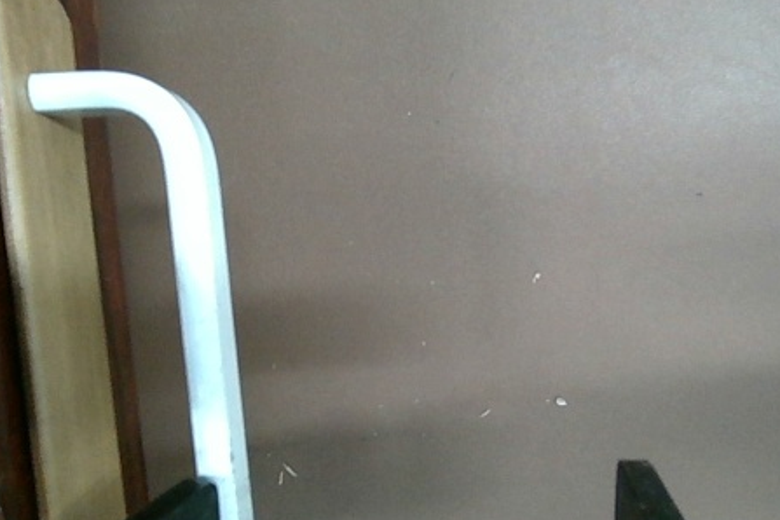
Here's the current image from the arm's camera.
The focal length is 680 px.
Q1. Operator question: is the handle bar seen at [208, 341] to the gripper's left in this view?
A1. Yes

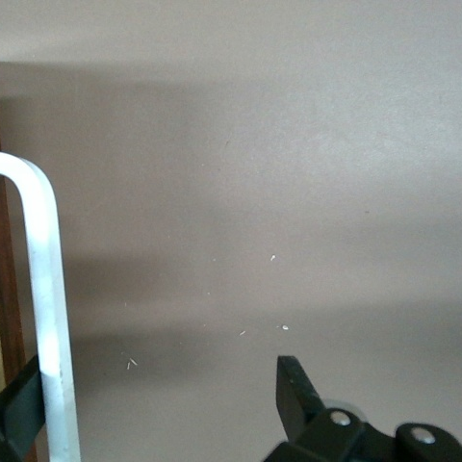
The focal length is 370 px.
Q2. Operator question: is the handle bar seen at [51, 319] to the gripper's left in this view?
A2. Yes

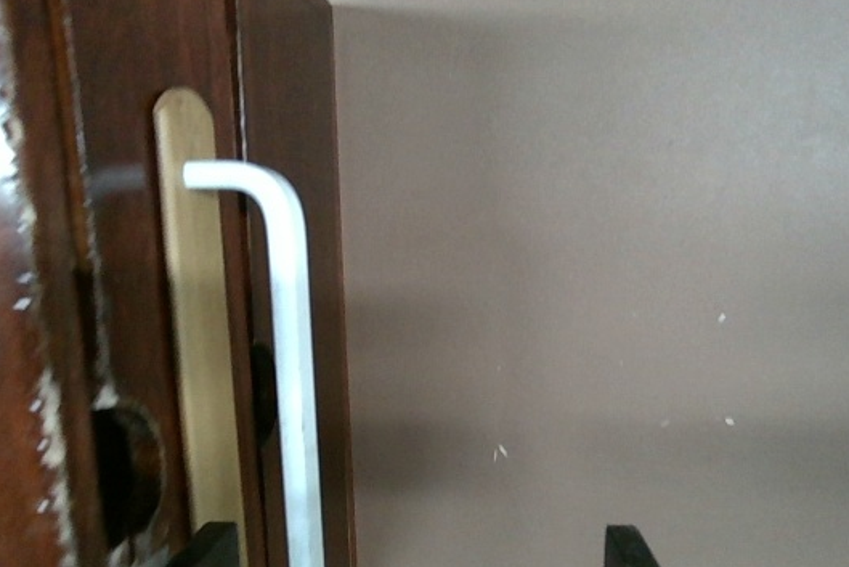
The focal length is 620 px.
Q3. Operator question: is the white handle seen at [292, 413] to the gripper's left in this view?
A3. Yes

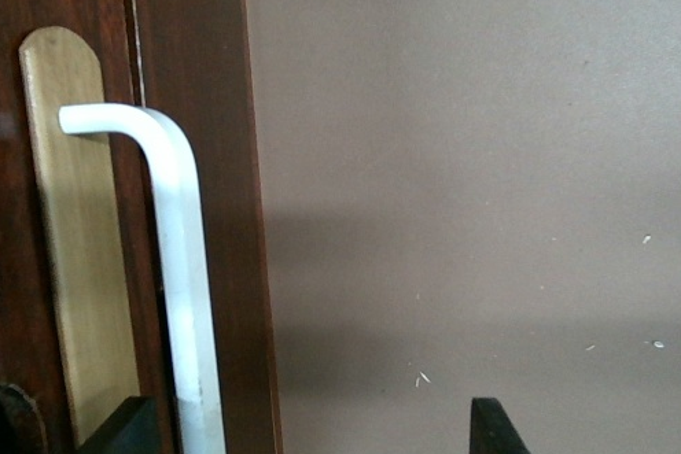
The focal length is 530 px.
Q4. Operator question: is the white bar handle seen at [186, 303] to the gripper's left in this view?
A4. Yes

